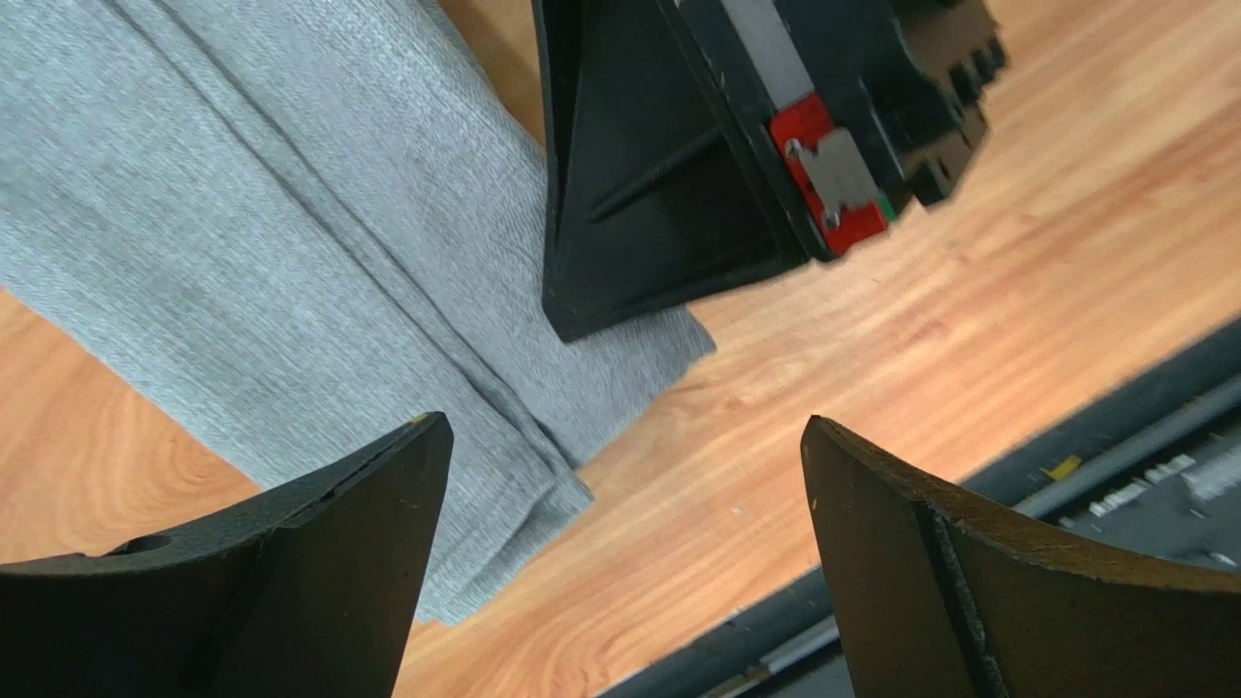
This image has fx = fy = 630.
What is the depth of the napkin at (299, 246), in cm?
19.9
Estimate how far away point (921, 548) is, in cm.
9.0
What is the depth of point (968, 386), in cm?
22.6
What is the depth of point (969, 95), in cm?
9.3
